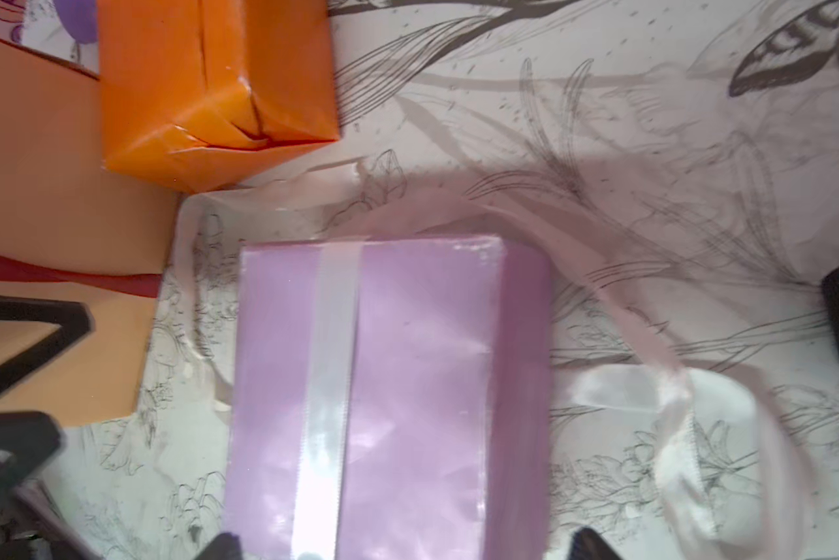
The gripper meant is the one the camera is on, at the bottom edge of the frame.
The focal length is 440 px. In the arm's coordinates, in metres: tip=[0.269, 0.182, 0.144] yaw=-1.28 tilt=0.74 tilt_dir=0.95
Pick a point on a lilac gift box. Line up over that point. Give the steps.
Lilac gift box: pixel (442, 532)
Going straight down, the gripper lands at: (500, 480)
Gap right in the image ≈ -0.018 m
Gap up in the image ≈ -0.016 m
Image right, in the arm's axes = (cos(yaw), sin(yaw)) = (cos(-1.28), sin(-1.28)) = (0.287, -0.958)
Image up, in the arm's axes = (-sin(yaw), cos(yaw)) = (0.958, 0.287)
Move = gap right × image right + gap up × image up = -0.018 × (0.287, -0.958) + (-0.016) × (0.958, 0.287) = (-0.020, 0.013) m
New position = tip + move = (0.269, 0.182) + (-0.020, 0.013) = (0.249, 0.195) m
Length of the move = √((-0.020)² + 0.013²) = 0.024 m
Lined up already (within 0.02 m)? 0.024 ≥ 0.02, so no
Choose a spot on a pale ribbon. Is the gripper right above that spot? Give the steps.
Pale ribbon: pixel (659, 387)
Going straight down, the gripper lands at: (500, 480)
Gap right in the image ≈ 0.051 m
Gap up in the image ≈ 0.028 m
Image right, in the arm's axes = (cos(yaw), sin(yaw)) = (cos(-1.28), sin(-1.28)) = (0.287, -0.958)
Image up, in the arm's axes = (-sin(yaw), cos(yaw)) = (0.958, 0.287)
Move = gap right × image right + gap up × image up = 0.051 × (0.287, -0.958) + 0.028 × (0.958, 0.287) = (0.041, -0.041) m
New position = tip + move = (0.269, 0.182) + (0.041, -0.041) = (0.310, 0.141) m
Length of the move = √(0.041² + (-0.041)²) = 0.058 m
Lined up (within 0.02 m)? 0.058 ≥ 0.02, so no
